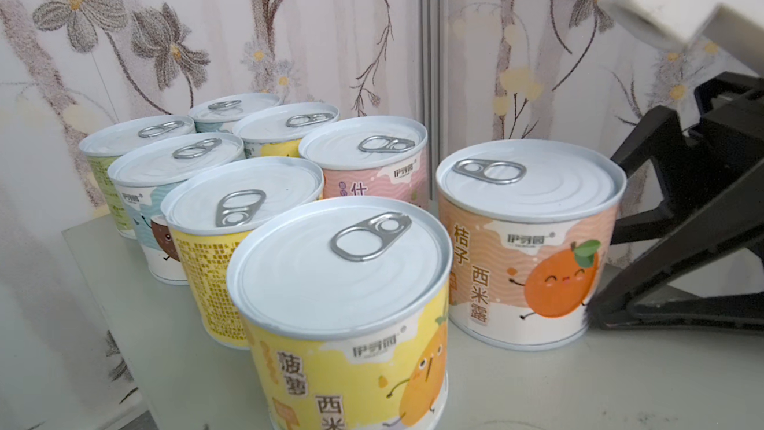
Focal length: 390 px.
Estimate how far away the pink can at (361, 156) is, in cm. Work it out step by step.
Actual size ≈ 7.4 cm
Edges: (298, 150), (427, 164)
Apparent size = sqrt((427 - 298)^2 + (164 - 150)^2) = 130 px
Distance = focal length * actual size / apparent size = 390 * 7.4 / 130 = 22.2 cm
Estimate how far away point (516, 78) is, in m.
0.740
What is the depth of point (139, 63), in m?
0.502
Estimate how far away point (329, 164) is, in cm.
19.7
